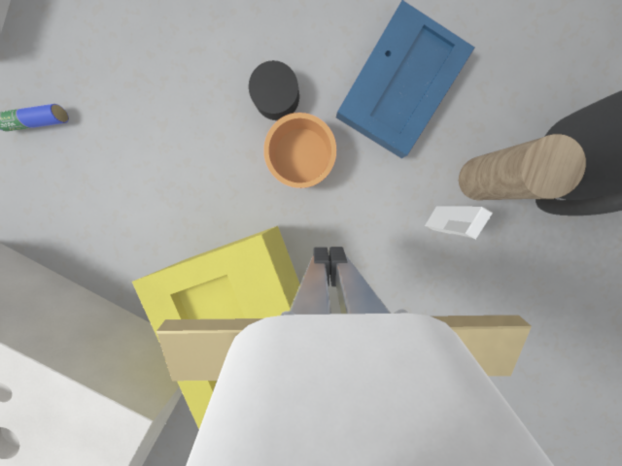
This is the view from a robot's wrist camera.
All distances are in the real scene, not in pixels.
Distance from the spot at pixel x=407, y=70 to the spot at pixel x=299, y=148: 3.9 in
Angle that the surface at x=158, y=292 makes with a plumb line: 90°
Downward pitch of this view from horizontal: 83°
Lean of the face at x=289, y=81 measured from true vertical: 90°
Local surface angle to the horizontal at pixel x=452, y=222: 90°
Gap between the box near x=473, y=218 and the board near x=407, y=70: 2.0 in
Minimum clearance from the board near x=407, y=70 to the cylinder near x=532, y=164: 1.8 in
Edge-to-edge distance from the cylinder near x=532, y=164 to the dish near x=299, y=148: 4.1 in
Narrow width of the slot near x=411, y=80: 1.1 in
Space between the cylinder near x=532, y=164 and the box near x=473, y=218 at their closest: 0.8 in
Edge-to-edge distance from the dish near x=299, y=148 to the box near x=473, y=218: 3.6 in
